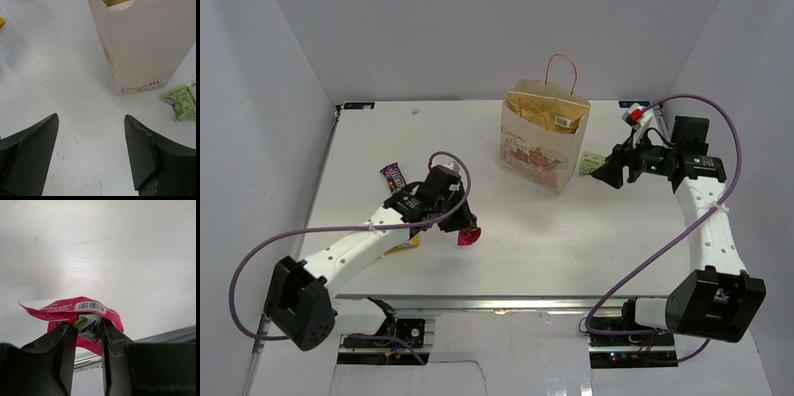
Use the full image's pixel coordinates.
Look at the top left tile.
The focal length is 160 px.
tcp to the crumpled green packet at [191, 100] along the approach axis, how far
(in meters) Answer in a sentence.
The crumpled green packet at [191, 100] lies ahead of the gripper tips, along the gripper axis, by 0.144 m.

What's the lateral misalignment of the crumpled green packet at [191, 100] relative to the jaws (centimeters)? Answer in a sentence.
For the fingers to line up with the crumpled green packet at [191, 100], the hand should shift 21.4 cm right.

